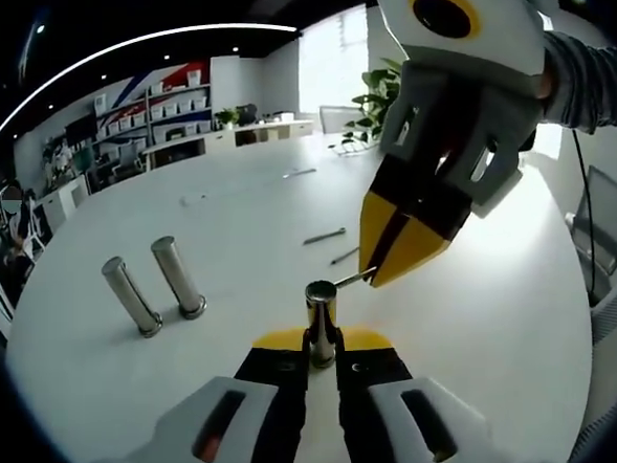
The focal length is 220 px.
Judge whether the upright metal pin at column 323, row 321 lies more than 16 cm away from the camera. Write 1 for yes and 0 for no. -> 0
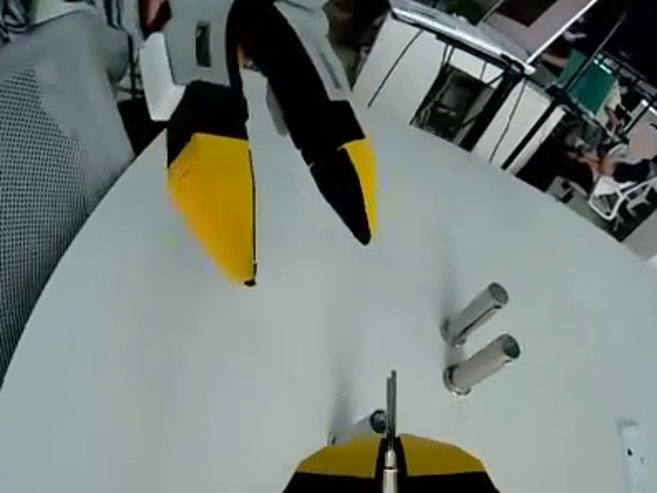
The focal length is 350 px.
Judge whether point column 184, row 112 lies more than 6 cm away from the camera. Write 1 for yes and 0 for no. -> 1
